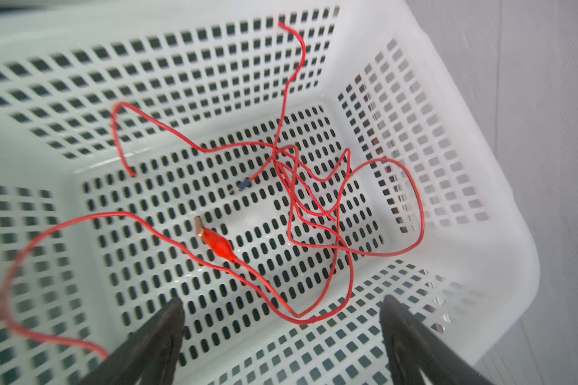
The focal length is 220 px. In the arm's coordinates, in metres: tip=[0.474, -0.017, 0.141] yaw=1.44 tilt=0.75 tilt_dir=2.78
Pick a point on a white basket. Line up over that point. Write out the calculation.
White basket: pixel (52, 66)
Where the gripper would land: (256, 276)
Error right in the picture ≈ -0.130 m
Error up in the picture ≈ 0.121 m
Picture right, in the arm's axes = (cos(yaw), sin(yaw)) = (cos(1.44), sin(1.44)) = (0.130, 0.991)
Picture up, in the arm's axes = (-sin(yaw), cos(yaw)) = (-0.991, 0.130)
Move = error right · picture right + error up · picture up = -0.130 · (0.130, 0.991) + 0.121 · (-0.991, 0.130) = (-0.137, -0.113) m
New position = tip + move = (0.474, -0.017) + (-0.137, -0.113) = (0.337, -0.130) m
Length of the move = √((-0.137)² + (-0.113)²) = 0.178 m
Lined up before the move (within 0.02 m)? 0.178 ≥ 0.02, so no
